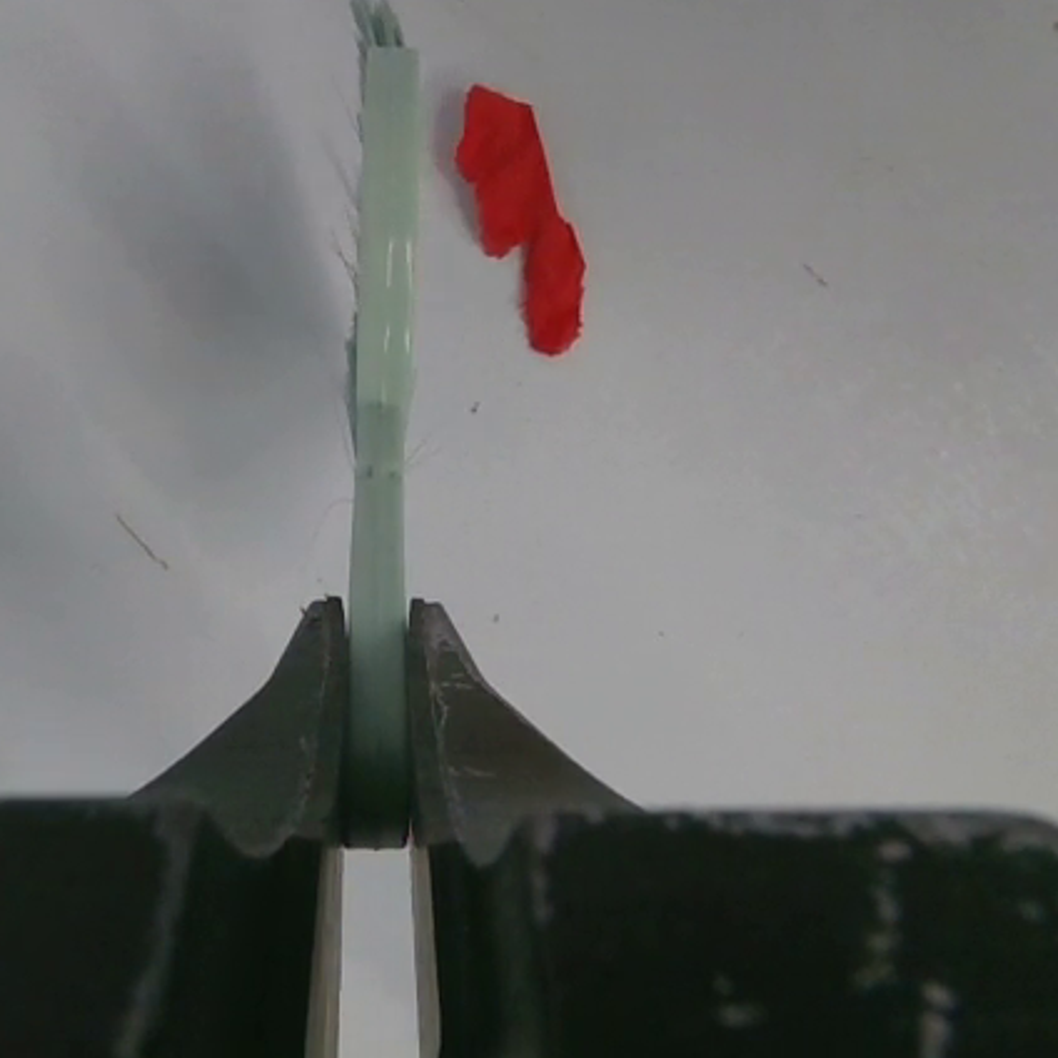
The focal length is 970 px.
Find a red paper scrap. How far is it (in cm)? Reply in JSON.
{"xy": [502, 168], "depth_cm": 31.0}
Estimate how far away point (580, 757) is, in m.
0.335
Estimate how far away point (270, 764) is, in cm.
8.7
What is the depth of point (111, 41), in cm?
31.2
